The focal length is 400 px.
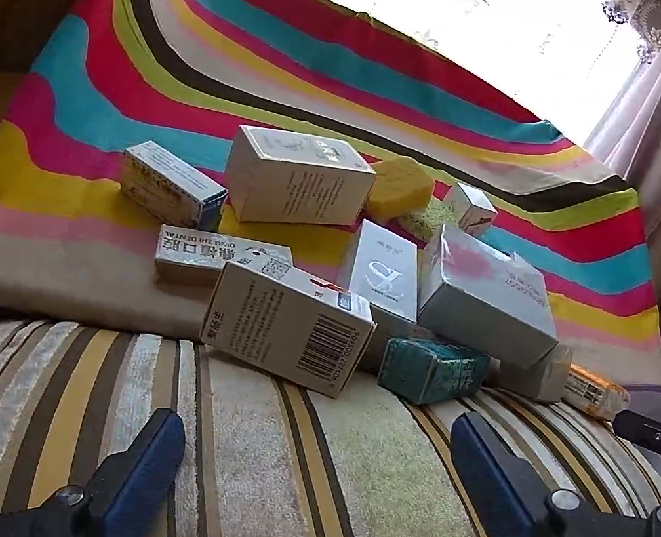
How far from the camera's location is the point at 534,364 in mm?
242

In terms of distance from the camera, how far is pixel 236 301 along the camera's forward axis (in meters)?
0.17

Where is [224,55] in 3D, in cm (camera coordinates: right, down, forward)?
(-14.2, -29.7, 49.0)

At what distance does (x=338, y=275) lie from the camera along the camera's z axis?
266 mm

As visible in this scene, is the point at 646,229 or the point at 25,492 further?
the point at 646,229

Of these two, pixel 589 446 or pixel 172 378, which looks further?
pixel 589 446

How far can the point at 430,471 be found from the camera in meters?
0.14

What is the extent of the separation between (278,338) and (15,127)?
21.9 centimetres

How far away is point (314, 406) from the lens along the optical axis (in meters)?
0.16

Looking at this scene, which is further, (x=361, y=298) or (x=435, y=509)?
(x=361, y=298)

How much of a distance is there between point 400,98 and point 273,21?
10.38 inches

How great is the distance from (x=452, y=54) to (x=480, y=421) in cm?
79.1

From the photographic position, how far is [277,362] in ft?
0.56

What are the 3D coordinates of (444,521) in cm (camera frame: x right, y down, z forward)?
(4.3, 9.1, 12.2)

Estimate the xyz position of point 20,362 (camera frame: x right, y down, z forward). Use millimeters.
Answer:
(-125, 35, 124)

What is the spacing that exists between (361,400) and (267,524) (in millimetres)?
85

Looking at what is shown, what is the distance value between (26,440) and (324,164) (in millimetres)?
234

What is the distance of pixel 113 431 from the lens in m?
0.11

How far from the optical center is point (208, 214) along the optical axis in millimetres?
227

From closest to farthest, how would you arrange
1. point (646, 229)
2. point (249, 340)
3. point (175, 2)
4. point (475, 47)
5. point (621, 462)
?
point (249, 340) < point (621, 462) < point (175, 2) < point (646, 229) < point (475, 47)

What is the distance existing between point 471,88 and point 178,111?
1.964 ft

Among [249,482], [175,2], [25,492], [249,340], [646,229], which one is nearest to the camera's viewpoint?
[25,492]

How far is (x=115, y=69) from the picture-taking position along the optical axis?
30.5 cm
